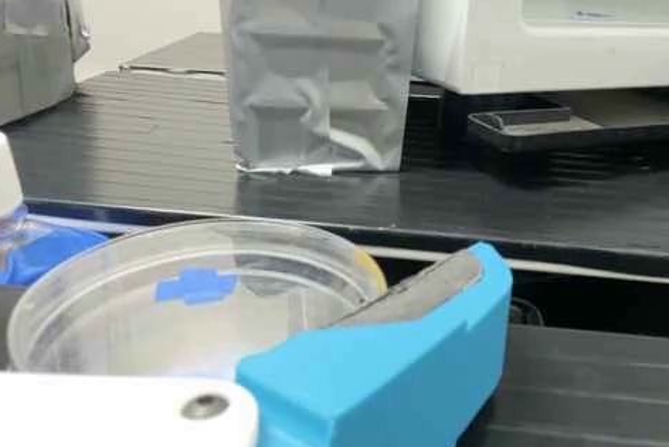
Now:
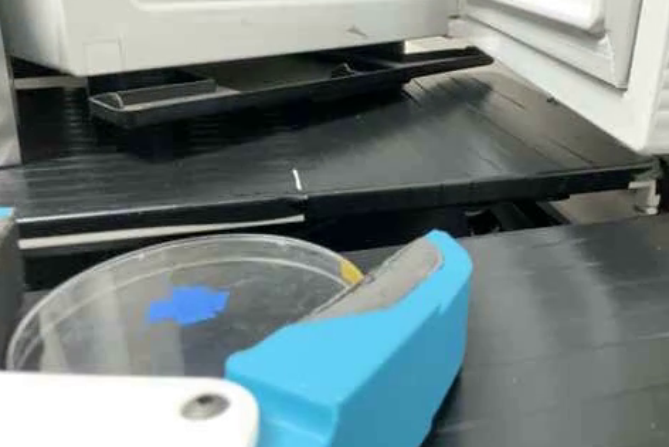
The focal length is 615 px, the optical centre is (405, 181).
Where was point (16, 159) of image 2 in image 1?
[396, 166]
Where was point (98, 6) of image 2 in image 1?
[493, 28]
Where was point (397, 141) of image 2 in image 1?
out of view
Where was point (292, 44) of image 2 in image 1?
[650, 77]
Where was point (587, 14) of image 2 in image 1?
out of view
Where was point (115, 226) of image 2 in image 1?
[505, 254]
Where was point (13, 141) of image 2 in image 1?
[398, 148]
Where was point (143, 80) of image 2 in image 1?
[502, 100]
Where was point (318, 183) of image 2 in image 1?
out of view
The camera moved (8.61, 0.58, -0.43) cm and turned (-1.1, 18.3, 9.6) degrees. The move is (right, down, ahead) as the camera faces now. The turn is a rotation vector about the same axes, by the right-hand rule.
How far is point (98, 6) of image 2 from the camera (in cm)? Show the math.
Match in image 1: (493, 28)
Lens distortion: small
Corrected for the turn = (493, 28) rotated by (1.1, -18.3, -9.6) degrees = (267, 17)
Parallax in x = 267 − 98 = 169 px
Pixels from centre = 267 − 405 = -138 px
Depth = (focal length × move right − pixels from centre × move ahead) / parallax = (615 × 8.61 − (-138) × (-0.43)) / 169 = (5295.15 − 59.34) / 169 = 5235.81 / 169 = 31.0 cm
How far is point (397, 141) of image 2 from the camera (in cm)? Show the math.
Match in image 1: out of view, so can't triangulate
Estimated depth ≈ 35.9 cm
